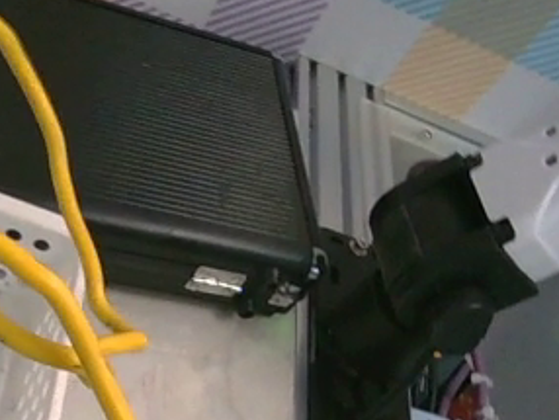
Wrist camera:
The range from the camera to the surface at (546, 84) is 77.1 centimetres.
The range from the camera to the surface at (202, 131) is 49.4 centimetres.
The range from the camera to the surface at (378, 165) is 68.8 centimetres.
